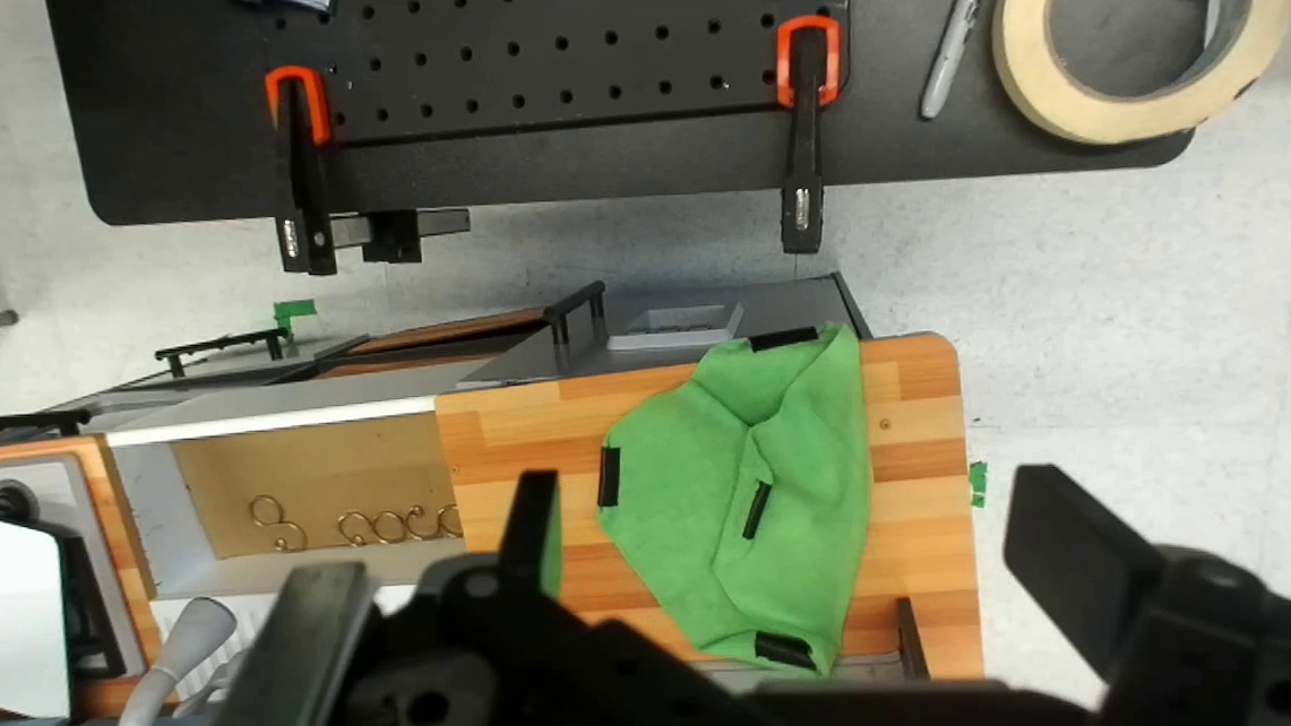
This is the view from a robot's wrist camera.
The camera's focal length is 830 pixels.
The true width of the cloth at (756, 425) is 18.2 centimetres.
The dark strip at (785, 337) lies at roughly 59.4 centimetres from the camera.
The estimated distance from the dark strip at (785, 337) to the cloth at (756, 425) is 7.0 centimetres.
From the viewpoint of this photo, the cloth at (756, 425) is 57.5 centimetres away.
